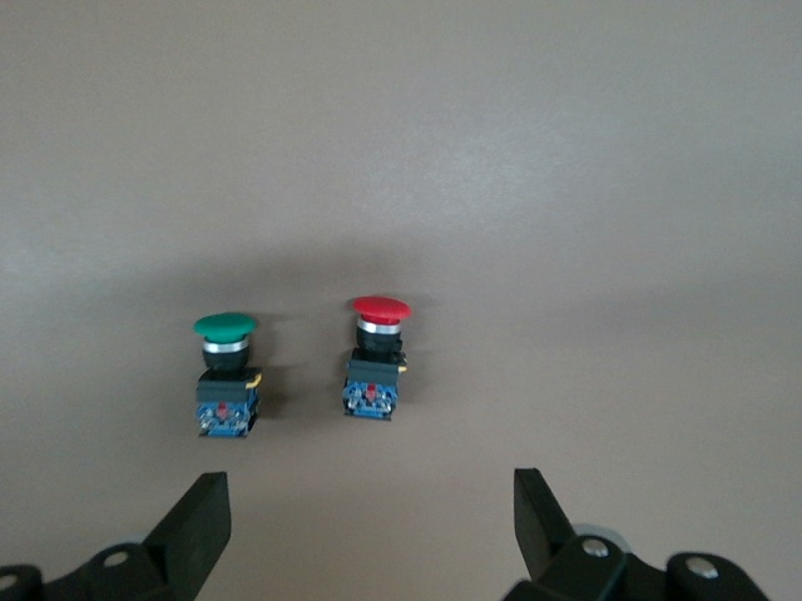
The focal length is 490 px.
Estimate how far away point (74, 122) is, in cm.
31.4
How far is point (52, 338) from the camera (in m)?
0.338
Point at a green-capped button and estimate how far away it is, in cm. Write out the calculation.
Position in the image: (221, 328)
Endpoints: (194, 328), (255, 328)
Size in the image = 255 - 194 = 61 px
Physical size ~ 3.7 cm
Depth = focal length * physical size / size in the image = 490 * 3.7 / 61 = 29.7 cm
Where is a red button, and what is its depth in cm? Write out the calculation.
Position in the image: (377, 309)
Endpoints: (355, 309), (410, 309)
Size in the image = 410 - 355 = 55 px
Physical size ~ 3.7 cm
Depth = focal length * physical size / size in the image = 490 * 3.7 / 55 = 33.0 cm
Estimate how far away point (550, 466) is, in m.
0.368
